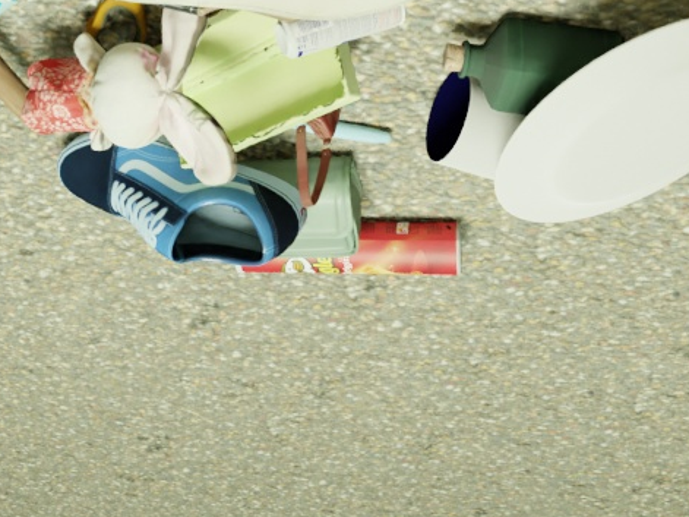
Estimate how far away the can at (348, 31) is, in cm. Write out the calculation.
Opposite edges: (276, 38), (404, 23)
Actual size parallel to the image plane ≈ 9.5 cm
Size in pixels = √((404 − 276)² + (38 − 23)²) = 129 px
Focal length ≈ 1340 px
Depth = focal length × actual size / size in pixels = 1340 × 9.5 / 129 = 98.7 cm
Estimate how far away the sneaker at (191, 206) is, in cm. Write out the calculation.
Opposite edges: (58, 168), (294, 241)
Actual size parallel to the image plane ≈ 21.3 cm
Size in pixels = √((294 − 58)² + (241 − 168)²) = 247 px
Depth = focal length × actual size / size in pixels = 1340 × 21.3 / 247 = 115.6 cm
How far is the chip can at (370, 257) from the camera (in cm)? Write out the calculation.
Opposite edges: (242, 266), (459, 271)
Actual size parallel to the image plane ≈ 20.9 cm
Size in pixels = √((459 − 242)² + (271 − 266)²) = 217 px
Depth = focal length × actual size / size in pixels = 1340 × 20.9 / 217 = 129.1 cm
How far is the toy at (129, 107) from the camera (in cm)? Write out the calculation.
Opposite edges: (21, 118), (212, 118)
Actual size parallel to the image plane ≈ 14.8 cm
Size in pixels = 212 − 21 = 191 px
Depth = focal length × actual size / size in pixels = 1340 × 14.8 / 191 = 103.8 cm
